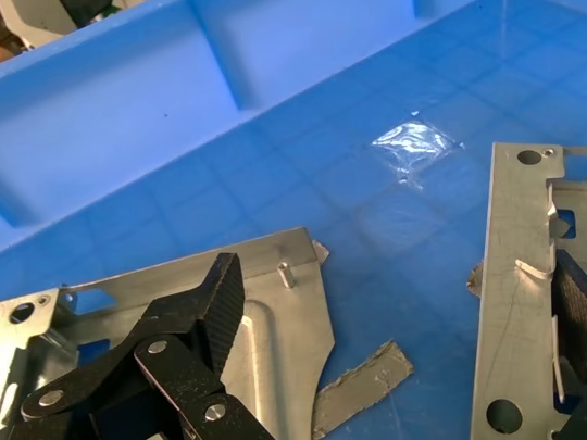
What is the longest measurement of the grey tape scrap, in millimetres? 35
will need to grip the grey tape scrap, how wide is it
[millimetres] 13
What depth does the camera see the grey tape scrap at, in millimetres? 149
